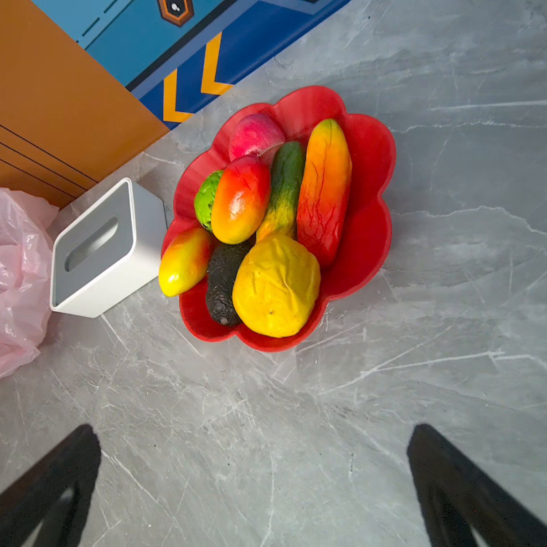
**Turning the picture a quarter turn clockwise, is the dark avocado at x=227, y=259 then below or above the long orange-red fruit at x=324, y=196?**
above

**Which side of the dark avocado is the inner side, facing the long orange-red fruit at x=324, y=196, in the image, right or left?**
right

